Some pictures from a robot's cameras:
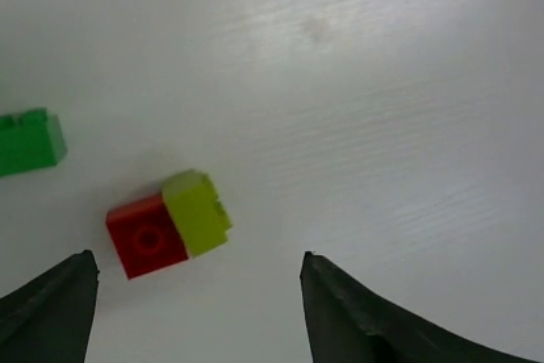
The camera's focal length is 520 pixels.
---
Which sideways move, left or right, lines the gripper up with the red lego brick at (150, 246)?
left
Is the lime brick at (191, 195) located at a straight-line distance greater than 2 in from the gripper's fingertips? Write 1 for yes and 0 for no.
1
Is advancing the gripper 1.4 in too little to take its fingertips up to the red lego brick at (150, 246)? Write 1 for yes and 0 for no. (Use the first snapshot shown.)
1
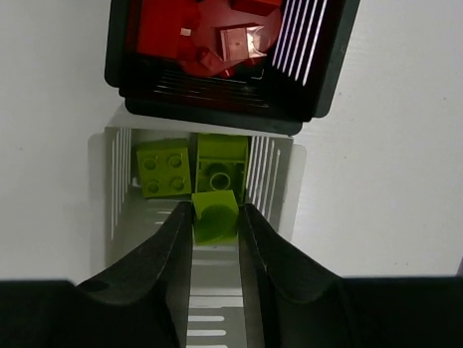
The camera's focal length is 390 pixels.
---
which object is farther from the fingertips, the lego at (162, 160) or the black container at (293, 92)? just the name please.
the lego
